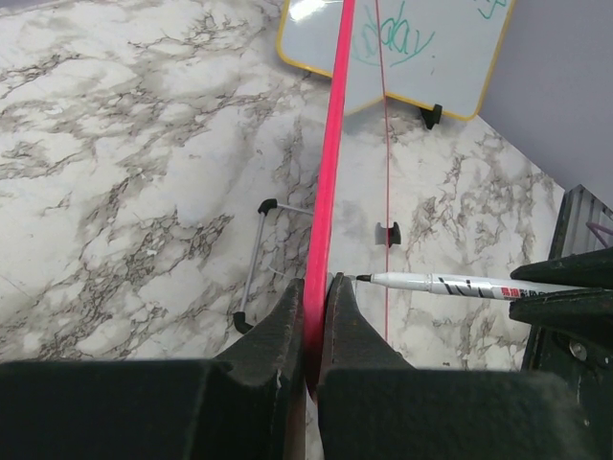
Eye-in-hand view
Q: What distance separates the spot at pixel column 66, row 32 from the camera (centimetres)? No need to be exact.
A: The spot at pixel column 66, row 32 sits about 49 cm away.
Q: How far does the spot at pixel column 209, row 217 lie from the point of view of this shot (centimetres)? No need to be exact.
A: Close to 43 cm.
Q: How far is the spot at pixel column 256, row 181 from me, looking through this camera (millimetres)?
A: 478 mm or so.
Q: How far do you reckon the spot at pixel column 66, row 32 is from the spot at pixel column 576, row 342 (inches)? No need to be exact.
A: The distance is about 29 in.
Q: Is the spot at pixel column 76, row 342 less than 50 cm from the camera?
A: yes
